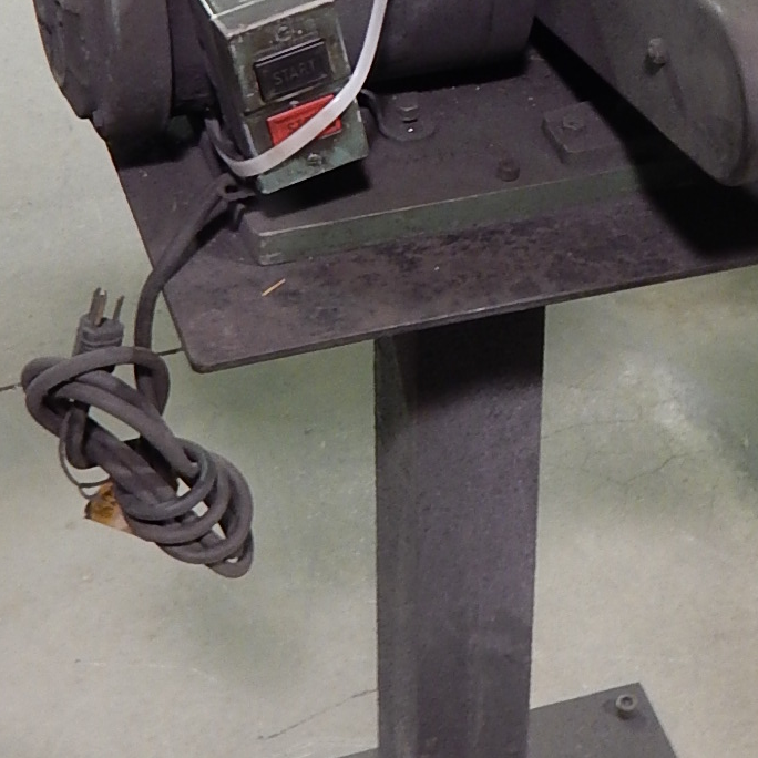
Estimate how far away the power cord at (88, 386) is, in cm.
119.1
